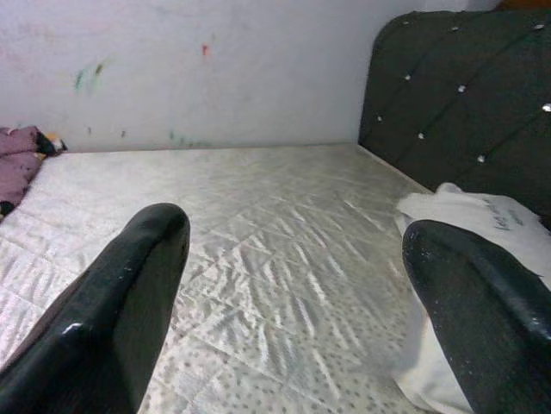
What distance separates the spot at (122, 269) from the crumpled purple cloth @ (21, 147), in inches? approximately 57.3 in
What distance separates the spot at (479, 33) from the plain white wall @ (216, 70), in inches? approximately 36.5 in
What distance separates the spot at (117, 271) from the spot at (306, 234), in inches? approximately 35.1 in
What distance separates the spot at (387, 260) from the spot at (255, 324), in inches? approximately 15.3 in
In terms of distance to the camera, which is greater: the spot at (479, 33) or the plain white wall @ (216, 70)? the plain white wall @ (216, 70)
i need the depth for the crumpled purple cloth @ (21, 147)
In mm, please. approximately 1219 mm
